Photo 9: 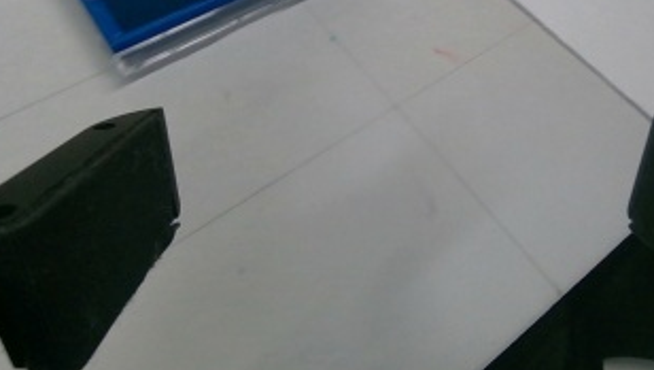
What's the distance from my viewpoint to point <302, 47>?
roughly 227 mm
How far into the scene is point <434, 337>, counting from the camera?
roughly 172 mm
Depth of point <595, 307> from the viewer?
roughly 173 mm
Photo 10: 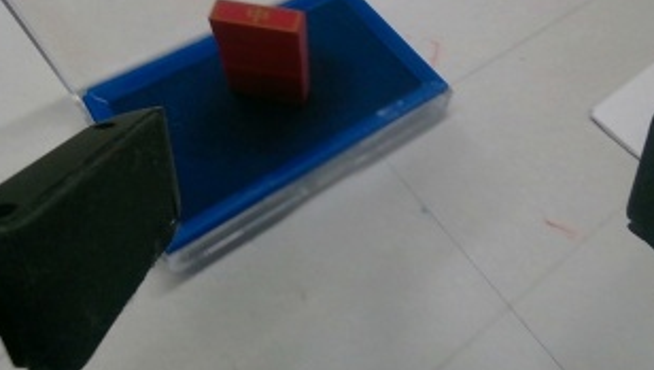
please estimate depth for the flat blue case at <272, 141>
roughly 189 mm
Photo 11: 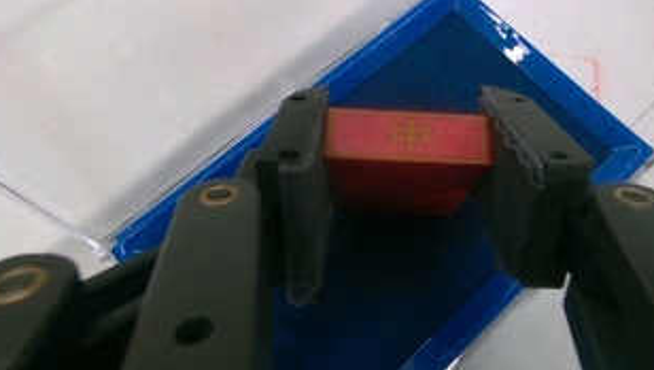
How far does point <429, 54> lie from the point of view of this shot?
roughly 141 mm
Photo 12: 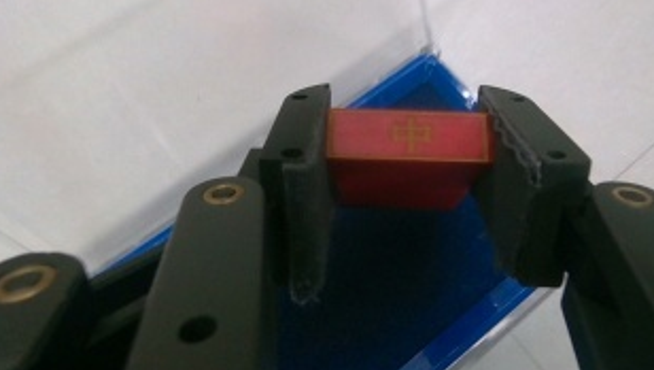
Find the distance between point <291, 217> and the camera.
roughly 80 mm
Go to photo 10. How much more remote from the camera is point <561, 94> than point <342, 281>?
roughly 37 mm
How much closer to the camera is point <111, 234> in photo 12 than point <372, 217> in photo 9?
26 mm
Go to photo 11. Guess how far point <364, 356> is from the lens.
roughly 117 mm
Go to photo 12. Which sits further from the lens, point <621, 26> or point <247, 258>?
point <621, 26>
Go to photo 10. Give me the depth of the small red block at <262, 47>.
roughly 170 mm
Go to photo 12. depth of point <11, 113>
roughly 185 mm
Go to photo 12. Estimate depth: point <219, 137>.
roughly 174 mm
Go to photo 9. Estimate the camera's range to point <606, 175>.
roughly 197 mm
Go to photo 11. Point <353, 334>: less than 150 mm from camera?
yes
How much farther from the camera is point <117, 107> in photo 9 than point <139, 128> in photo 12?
36 mm
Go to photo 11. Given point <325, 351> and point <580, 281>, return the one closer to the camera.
point <580, 281>
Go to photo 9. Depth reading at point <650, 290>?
roughly 173 mm
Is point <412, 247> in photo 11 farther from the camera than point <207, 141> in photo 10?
no
